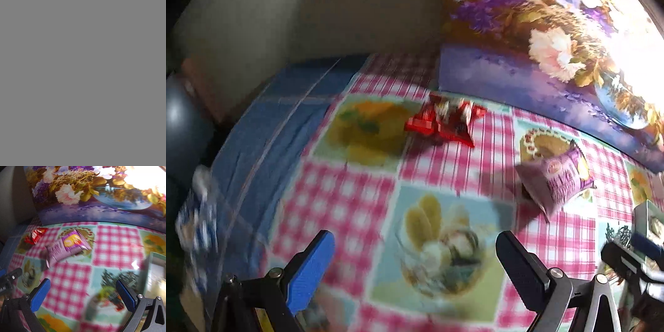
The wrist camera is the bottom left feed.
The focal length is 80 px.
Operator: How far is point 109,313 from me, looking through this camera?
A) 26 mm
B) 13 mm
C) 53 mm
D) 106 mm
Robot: D
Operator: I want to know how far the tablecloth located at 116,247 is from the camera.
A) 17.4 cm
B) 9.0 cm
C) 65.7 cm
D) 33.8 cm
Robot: A
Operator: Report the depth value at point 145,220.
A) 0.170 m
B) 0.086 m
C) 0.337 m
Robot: A
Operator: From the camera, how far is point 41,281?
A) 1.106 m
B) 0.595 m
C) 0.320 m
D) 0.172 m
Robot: D
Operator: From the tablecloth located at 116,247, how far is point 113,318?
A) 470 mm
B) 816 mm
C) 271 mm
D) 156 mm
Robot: D
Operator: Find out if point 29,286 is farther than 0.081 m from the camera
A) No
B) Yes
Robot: B
